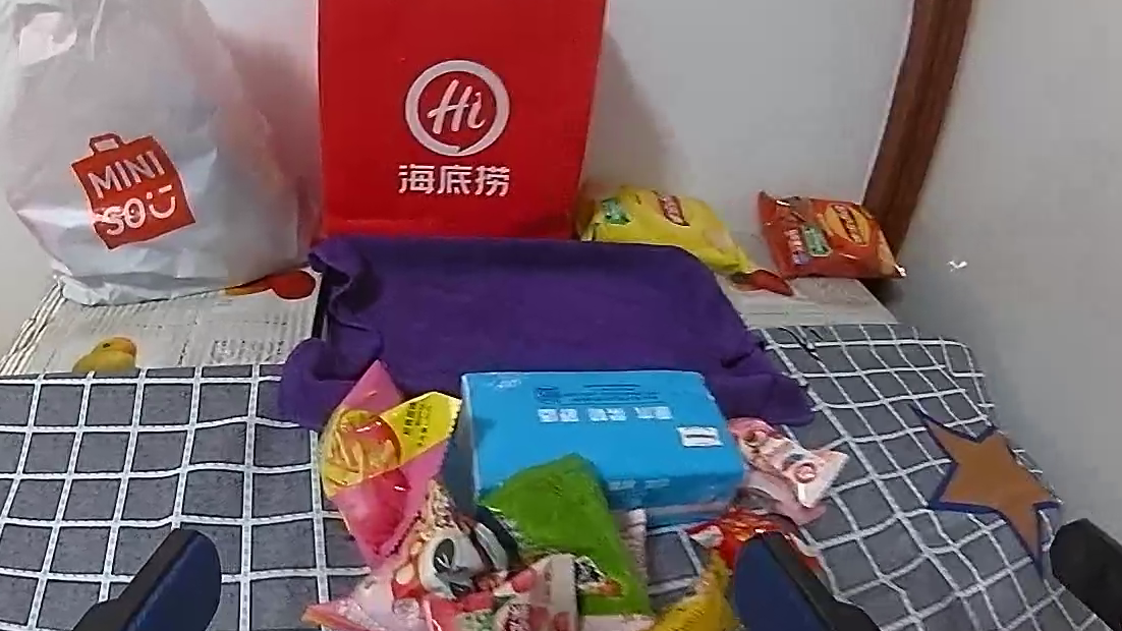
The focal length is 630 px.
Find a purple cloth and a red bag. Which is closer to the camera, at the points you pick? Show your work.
Purple cloth: pixel (440, 309), depth: about 51.9 cm
Red bag: pixel (457, 75), depth: about 46.8 cm
Comparison: 46.8 < 51.9
Answer: red bag
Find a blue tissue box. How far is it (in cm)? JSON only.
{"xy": [655, 439], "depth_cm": 33.6}
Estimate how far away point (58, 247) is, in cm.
45.1
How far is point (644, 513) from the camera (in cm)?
34.4
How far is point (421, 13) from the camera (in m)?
0.432
